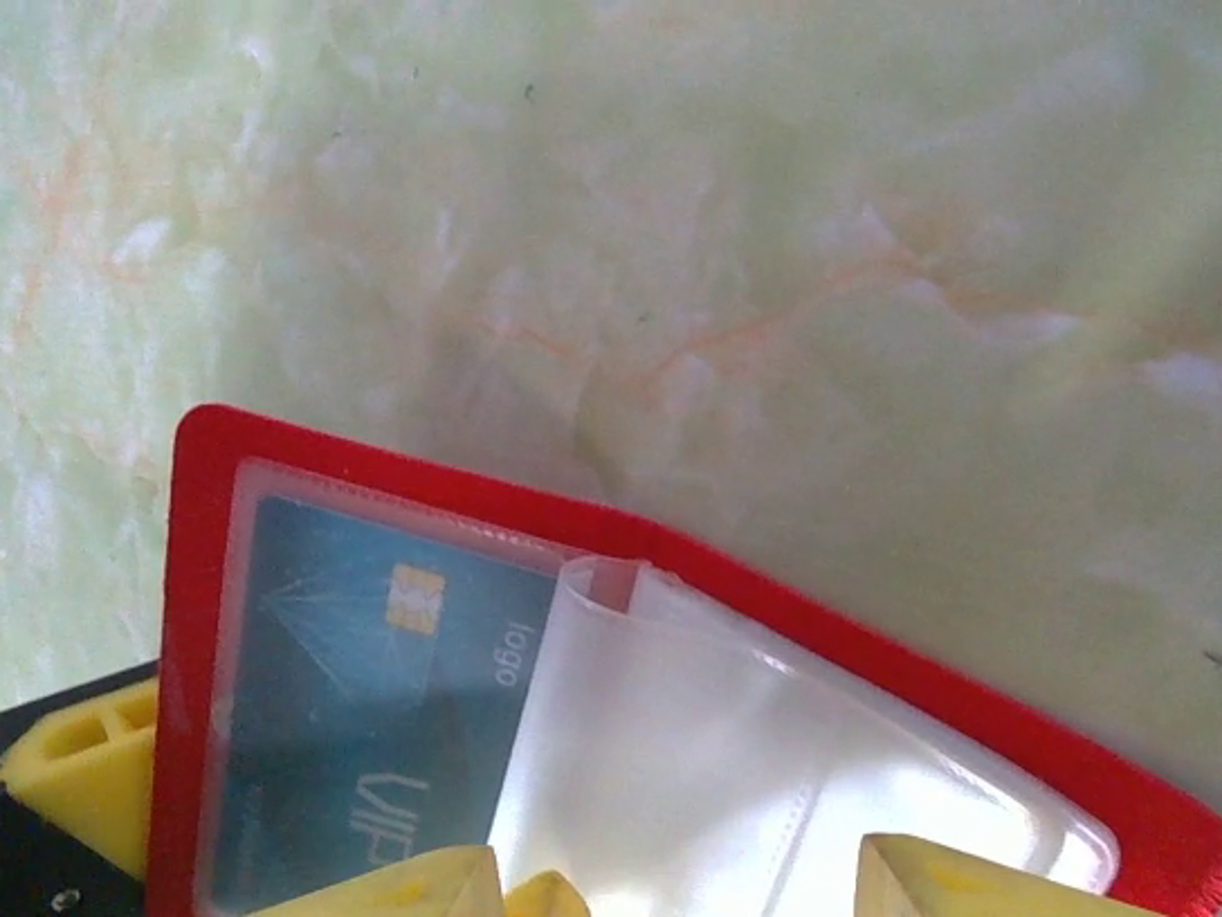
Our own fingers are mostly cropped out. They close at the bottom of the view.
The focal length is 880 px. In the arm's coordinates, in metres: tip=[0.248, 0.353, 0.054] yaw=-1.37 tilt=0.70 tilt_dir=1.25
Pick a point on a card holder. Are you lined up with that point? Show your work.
Card holder: pixel (704, 769)
Going straight down, the gripper lands at: (820, 784)
Gap right in the picture ≈ -0.017 m
Gap up in the picture ≈ -0.001 m
Picture right, in the arm's axes = (cos(yaw), sin(yaw)) = (cos(-1.37), sin(-1.37)) = (0.199, -0.980)
Picture up, in the arm's axes = (-sin(yaw), cos(yaw)) = (0.980, 0.199)
Move = gap right * picture right + gap up * picture up = -0.017 * (0.199, -0.980) + (-0.001) * (0.980, 0.199) = (-0.004, 0.016) m
Target = tip + move = (0.248, 0.353) + (-0.004, 0.016) = (0.244, 0.369) m
Distance to move = sqrt((-0.004)^2 + 0.016^2) = 0.016 m
Lined up (within 0.02 m)? 0.016 < 0.02, so yes
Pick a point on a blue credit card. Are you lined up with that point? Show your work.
Blue credit card: pixel (389, 646)
Going straight down, the gripper lands at: (820, 784)
Gap right in the picture ≈ -0.066 m
Gap up in the picture ≈ 0.017 m
Picture right, in the arm's axes = (cos(yaw), sin(yaw)) = (cos(-1.37), sin(-1.37)) = (0.199, -0.980)
Picture up, in the arm's axes = (-sin(yaw), cos(yaw)) = (0.980, 0.199)
Move = gap right * picture right + gap up * picture up = -0.066 * (0.199, -0.980) + 0.017 * (0.980, 0.199) = (0.004, 0.068) m
Target = tip + move = (0.248, 0.353) + (0.004, 0.068) = (0.252, 0.421) m
Distance to move = sqrt(0.004^2 + 0.068^2) = 0.068 m
Lined up (within 0.02 m)? 0.068 >= 0.02, so no
